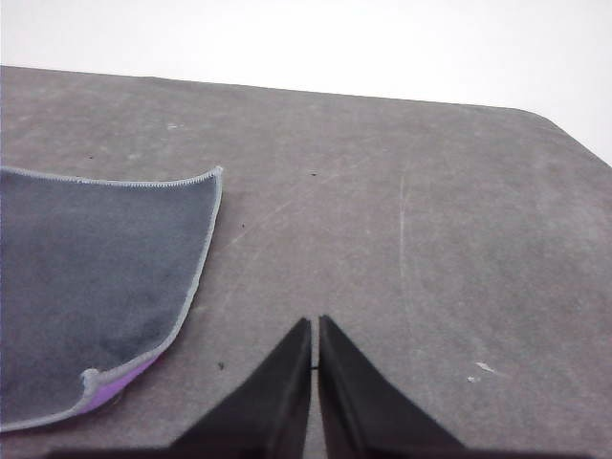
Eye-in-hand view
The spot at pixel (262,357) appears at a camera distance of 0.253 meters.
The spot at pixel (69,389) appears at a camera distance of 0.224 meters.
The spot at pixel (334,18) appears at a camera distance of 0.624 meters.
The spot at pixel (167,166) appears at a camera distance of 0.436 meters.
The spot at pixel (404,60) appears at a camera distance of 0.657 meters.
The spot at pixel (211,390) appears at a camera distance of 0.232 meters.
